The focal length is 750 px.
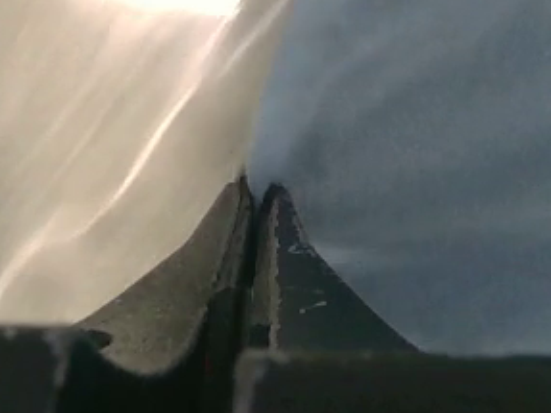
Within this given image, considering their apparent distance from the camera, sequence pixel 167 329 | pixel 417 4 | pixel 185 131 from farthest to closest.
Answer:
1. pixel 185 131
2. pixel 417 4
3. pixel 167 329

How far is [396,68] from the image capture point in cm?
13.4

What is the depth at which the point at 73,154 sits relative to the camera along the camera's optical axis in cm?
15.4

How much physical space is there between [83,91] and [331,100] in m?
0.05

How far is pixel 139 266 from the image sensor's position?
0.556 feet

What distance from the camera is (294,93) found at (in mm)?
139

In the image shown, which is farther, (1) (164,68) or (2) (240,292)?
(1) (164,68)

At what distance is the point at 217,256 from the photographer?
0.345ft

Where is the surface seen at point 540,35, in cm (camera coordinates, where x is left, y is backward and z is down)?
(-4.7, -12.8, -3.0)

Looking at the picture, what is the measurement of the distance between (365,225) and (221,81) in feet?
0.14

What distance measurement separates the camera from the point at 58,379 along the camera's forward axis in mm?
35

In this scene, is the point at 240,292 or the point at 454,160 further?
the point at 454,160

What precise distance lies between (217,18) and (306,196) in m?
0.04

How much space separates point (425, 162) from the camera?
14.3 centimetres

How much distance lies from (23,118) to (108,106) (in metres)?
0.02

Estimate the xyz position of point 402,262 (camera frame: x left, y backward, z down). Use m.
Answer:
(-0.027, -0.159, 0.011)

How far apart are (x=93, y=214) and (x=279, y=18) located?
6.2 cm

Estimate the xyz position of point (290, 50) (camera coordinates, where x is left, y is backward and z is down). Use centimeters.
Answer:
(-0.3, -13.4, -2.8)

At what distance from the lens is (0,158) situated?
0.16m

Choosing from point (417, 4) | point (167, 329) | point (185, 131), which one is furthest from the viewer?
point (185, 131)

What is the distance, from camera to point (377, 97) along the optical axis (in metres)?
0.14

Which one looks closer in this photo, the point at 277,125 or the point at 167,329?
the point at 167,329

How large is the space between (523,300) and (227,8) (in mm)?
89
